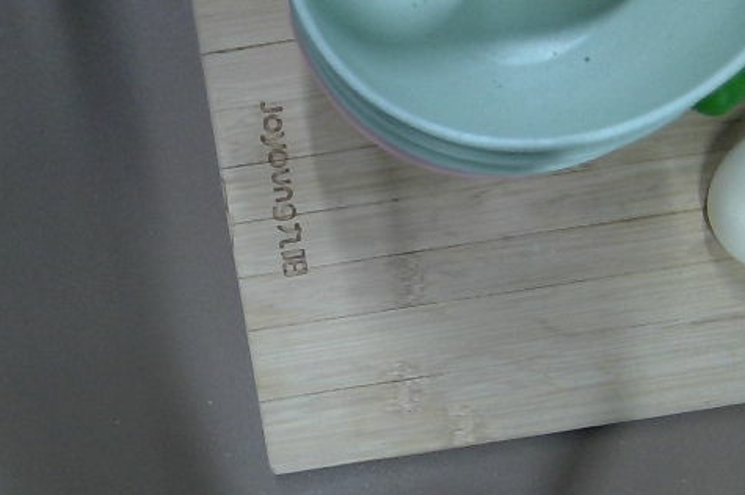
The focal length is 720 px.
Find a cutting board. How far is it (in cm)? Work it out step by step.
Pixel: (432, 312)
Opposite edges: (231, 227), (720, 156)
Span in the image = √((720 − 231)² + (227 − 156)²) = 494 px
Actual span ≈ 20.0 cm
Depth = focal length × actual span / span in the image = 720 × 20.0 / 494 = 29.1 cm
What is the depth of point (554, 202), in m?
0.295
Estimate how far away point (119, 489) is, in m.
0.328
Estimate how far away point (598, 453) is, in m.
0.328
